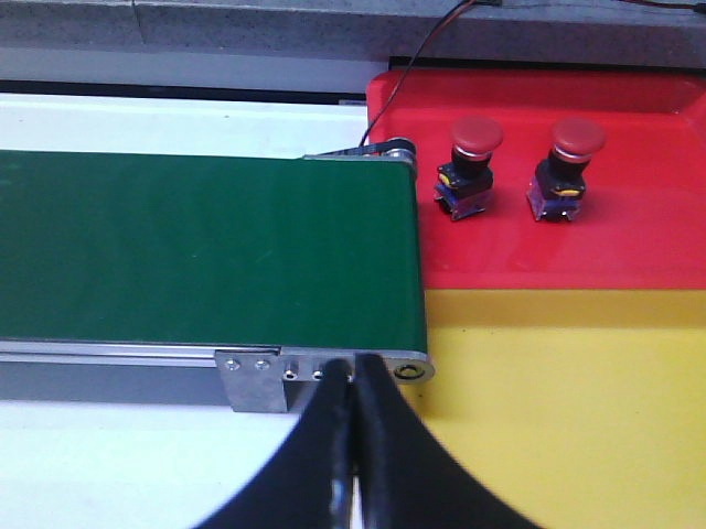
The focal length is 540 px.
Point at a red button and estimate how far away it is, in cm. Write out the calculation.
Position in the image: (477, 135)
Edge pixels: (451, 135), (502, 135)
Size in pixels = 502 - 451 = 51 px
Physical size ≈ 3.5 cm
Depth = focal length * physical size / size in pixels = 540 * 3.5 / 51 = 37.1 cm
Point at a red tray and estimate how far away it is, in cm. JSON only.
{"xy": [635, 236], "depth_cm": 42.2}
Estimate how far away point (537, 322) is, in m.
0.364
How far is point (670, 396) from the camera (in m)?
0.337
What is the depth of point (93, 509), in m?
0.292
